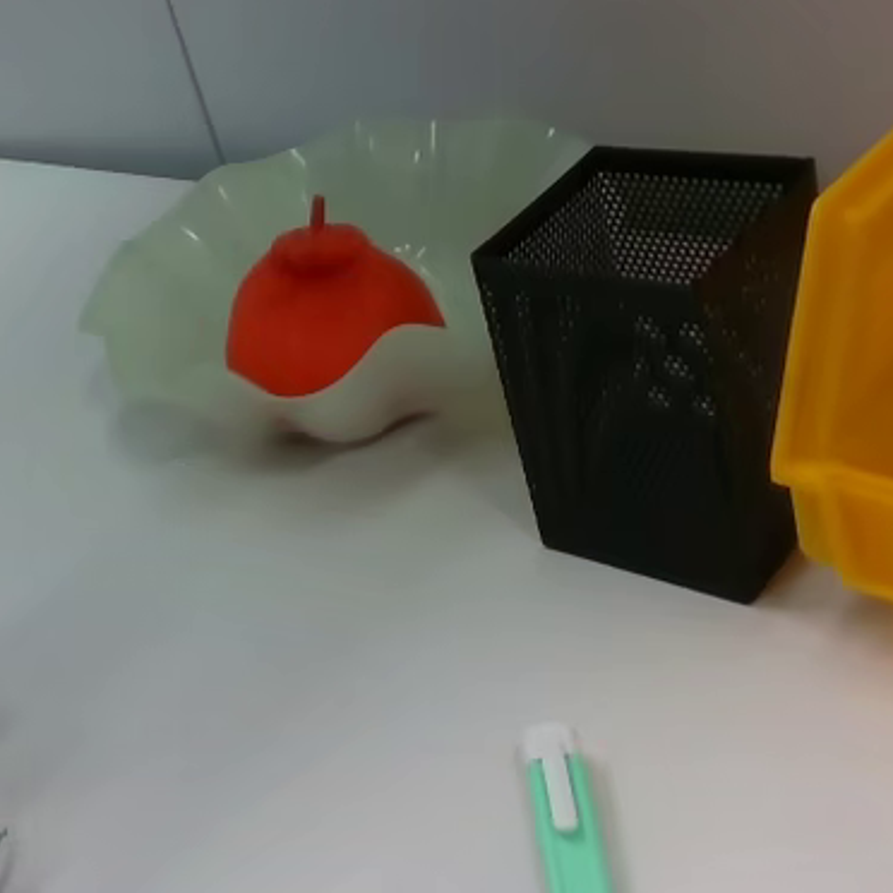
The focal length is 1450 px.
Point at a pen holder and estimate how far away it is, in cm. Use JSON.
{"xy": [642, 282], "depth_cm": 38.6}
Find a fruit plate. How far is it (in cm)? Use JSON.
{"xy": [428, 186], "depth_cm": 64.6}
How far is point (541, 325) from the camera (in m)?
0.416
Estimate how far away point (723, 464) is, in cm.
40.3
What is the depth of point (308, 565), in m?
0.498
